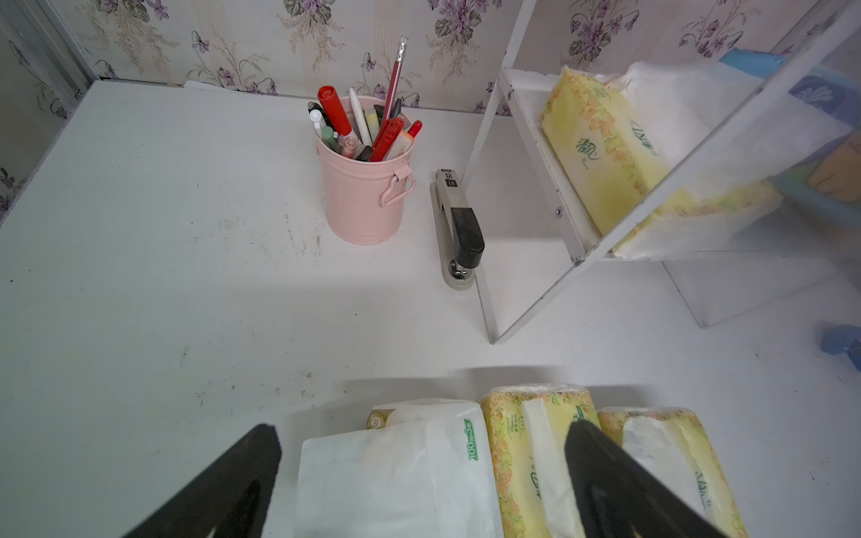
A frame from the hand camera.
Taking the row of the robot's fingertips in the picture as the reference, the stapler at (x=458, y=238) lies above it.
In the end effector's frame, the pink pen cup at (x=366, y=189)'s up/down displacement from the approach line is 1.9 cm up.
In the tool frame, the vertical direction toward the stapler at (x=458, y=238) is down.
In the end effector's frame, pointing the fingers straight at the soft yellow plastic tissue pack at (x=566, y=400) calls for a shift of 12.1 cm to the right and 12.6 cm down.
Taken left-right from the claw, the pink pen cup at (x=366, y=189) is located 5.6 cm to the left.
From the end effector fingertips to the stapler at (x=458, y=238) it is 23.2 cm.
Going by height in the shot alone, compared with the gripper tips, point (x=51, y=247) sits higher.
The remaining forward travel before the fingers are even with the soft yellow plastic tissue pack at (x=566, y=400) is 12.0 cm.
